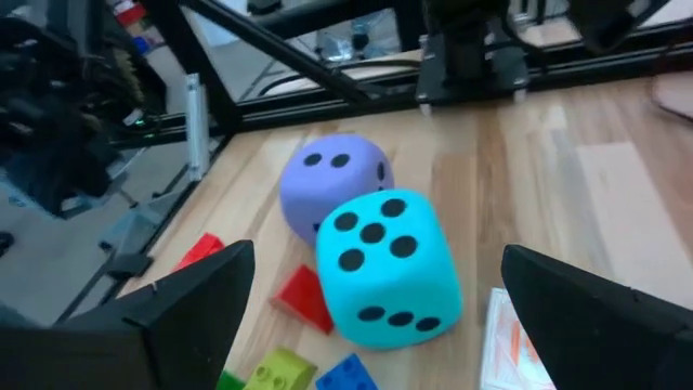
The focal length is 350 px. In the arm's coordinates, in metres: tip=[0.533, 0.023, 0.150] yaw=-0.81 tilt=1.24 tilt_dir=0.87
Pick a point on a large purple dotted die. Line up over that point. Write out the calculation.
Large purple dotted die: pixel (338, 169)
Where the gripper would land: below the image
Gap right in the image ≈ -0.041 m
Gap up in the image ≈ 0.160 m
Image right, in the arm's axes = (cos(yaw), sin(yaw)) = (cos(-0.81), sin(-0.81)) = (0.689, -0.724)
Image up, in the arm's axes = (-sin(yaw), cos(yaw)) = (0.724, 0.689)
Move = gap right × image right + gap up × image up = -0.041 × (0.689, -0.724) + 0.160 × (0.724, 0.689) = (0.088, 0.140) m
New position = tip + move = (0.533, 0.023) + (0.088, 0.140) = (0.621, 0.163) m
Distance to move = √(0.088² + 0.140²) = 0.165 m
Already lined up (within 0.02 m)? 0.165 ≥ 0.02, so no
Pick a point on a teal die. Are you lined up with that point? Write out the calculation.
Teal die: pixel (386, 264)
Where the gripper would land: below the image
Gap right in the image ≈ -0.011 m
Gap up in the image ≈ 0.058 m
Image right, in the arm's axes = (cos(yaw), sin(yaw)) = (cos(-0.81), sin(-0.81)) = (0.689, -0.724)
Image up, in the arm's axes = (-sin(yaw), cos(yaw)) = (0.724, 0.689)
Move = gap right × image right + gap up × image up = -0.011 × (0.689, -0.724) + 0.058 × (0.724, 0.689) = (0.034, 0.048) m
New position = tip + move = (0.533, 0.023) + (0.034, 0.048) = (0.567, 0.071) m
Distance to move = √(0.034² + 0.048²) = 0.059 m
Lined up (within 0.02 m)? 0.059 ≥ 0.02, so no
